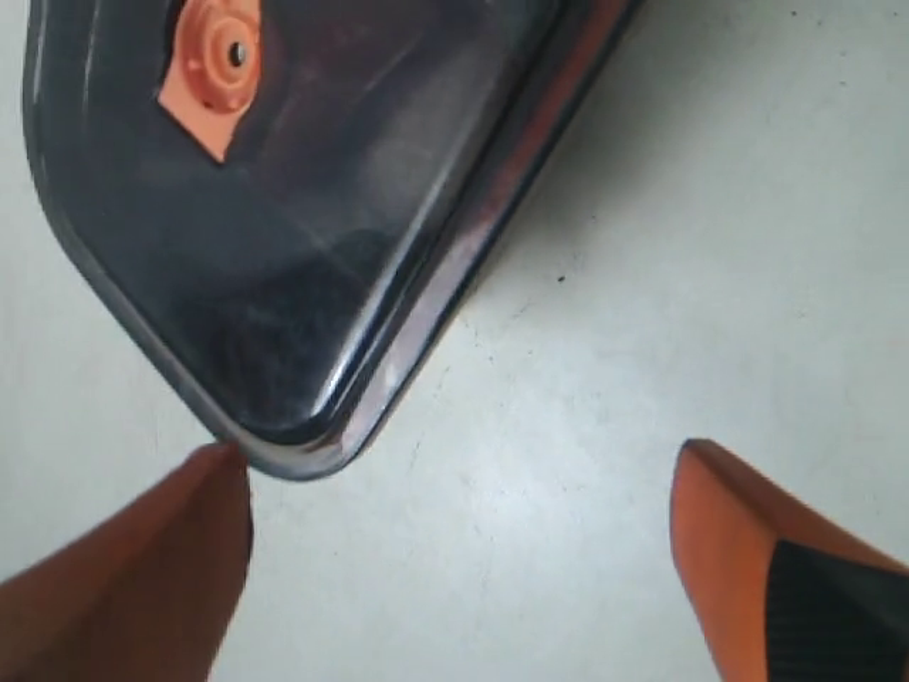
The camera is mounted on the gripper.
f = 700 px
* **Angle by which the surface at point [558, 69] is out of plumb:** 35 deg
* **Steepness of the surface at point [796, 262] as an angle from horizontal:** 0 deg
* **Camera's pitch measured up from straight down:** 39 deg
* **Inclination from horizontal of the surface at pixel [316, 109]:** 2 deg
